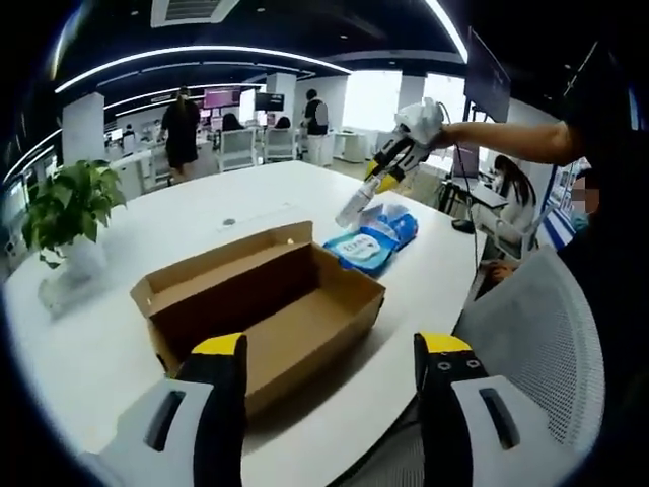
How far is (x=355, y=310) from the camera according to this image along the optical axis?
0.338 m

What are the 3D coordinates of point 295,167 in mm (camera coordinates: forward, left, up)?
(1138, 209, 411)

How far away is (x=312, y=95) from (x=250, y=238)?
3739 mm

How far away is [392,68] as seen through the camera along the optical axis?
3878 millimetres

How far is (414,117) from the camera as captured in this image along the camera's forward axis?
28.1 centimetres

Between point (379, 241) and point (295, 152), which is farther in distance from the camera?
point (295, 152)

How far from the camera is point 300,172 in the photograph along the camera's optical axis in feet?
3.482

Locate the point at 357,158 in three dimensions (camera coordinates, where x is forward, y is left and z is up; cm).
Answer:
(474.4, -57.4, 193.5)

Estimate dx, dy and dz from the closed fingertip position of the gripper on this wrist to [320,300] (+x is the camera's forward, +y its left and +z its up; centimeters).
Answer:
(24.2, 1.8, -5.3)

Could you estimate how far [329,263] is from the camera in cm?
34.4

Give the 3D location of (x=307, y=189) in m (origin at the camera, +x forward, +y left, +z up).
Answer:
(0.849, 0.102, 0.212)

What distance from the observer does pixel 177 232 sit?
0.493m

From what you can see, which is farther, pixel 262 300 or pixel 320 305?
pixel 320 305

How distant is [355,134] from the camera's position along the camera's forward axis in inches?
175.08

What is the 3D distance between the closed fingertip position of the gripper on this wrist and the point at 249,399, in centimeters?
12.0

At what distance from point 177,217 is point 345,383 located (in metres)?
0.671

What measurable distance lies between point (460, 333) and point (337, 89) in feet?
21.481

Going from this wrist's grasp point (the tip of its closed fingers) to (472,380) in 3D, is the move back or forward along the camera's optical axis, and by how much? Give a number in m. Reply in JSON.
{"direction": "back", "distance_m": 0.068}

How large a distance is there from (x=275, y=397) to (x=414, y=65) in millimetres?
5822

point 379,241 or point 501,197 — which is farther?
point 501,197

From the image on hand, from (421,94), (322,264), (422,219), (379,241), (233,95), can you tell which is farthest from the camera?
(421,94)

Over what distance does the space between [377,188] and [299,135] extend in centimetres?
365.9

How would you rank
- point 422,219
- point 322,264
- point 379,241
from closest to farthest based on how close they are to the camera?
point 322,264 < point 379,241 < point 422,219

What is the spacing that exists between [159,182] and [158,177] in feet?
0.259

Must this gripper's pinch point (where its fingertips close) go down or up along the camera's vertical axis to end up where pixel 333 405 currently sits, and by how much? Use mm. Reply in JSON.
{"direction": "down", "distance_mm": 157}

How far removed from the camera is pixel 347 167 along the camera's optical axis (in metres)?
4.340

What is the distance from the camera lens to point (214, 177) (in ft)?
3.089
